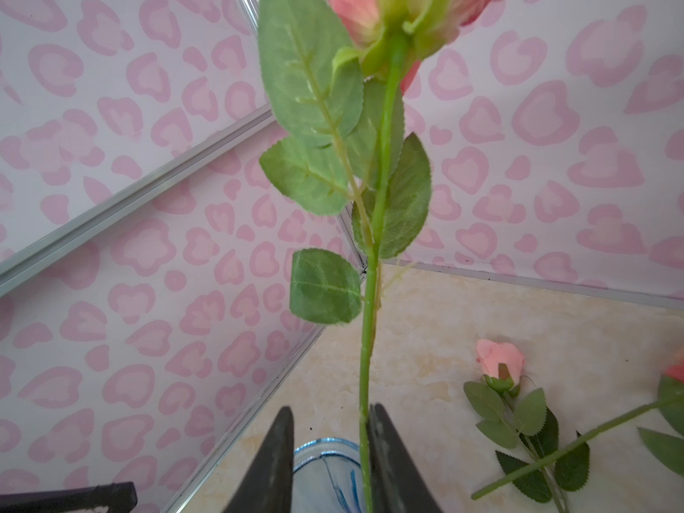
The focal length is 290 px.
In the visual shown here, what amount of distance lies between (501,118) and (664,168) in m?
0.177

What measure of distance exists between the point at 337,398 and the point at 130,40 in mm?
604

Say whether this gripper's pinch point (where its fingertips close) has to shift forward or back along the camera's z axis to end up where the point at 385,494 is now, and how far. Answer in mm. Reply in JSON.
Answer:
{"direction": "back", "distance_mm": 29}

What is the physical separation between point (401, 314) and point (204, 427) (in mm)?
432

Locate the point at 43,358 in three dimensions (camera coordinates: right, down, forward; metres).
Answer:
(-0.417, 0.133, 0.378)

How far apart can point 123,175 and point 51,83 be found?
0.126 m

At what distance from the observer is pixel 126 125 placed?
1.365 feet

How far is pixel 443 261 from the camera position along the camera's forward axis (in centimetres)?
62.6

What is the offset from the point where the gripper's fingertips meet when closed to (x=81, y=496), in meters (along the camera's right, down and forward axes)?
(-0.161, 0.092, 0.079)

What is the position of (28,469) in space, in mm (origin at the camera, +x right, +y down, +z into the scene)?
(-440, 279, 377)

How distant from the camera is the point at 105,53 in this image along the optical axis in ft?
1.288

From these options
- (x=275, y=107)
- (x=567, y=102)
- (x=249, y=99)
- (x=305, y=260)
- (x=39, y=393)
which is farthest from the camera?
(x=249, y=99)

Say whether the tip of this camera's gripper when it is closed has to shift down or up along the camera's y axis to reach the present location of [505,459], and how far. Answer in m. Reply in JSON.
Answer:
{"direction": "down", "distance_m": 0.160}

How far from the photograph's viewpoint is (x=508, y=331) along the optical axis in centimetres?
44.3

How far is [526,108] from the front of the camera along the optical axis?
38.0cm

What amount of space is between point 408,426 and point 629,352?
0.280 meters

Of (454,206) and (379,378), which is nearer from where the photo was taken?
(379,378)

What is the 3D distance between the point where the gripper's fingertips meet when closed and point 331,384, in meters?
0.437

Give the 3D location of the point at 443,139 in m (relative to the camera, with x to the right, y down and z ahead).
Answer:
(0.162, -0.175, 0.469)

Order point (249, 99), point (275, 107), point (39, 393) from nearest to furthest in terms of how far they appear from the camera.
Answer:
1. point (275, 107)
2. point (39, 393)
3. point (249, 99)

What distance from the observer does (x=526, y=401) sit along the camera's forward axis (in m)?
0.330

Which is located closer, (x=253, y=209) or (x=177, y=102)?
(x=177, y=102)

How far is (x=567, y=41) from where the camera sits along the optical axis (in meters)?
0.324

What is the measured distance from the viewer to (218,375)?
1.807 feet

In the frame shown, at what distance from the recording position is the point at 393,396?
437 mm

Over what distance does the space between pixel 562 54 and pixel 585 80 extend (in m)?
0.037

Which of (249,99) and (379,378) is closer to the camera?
(379,378)
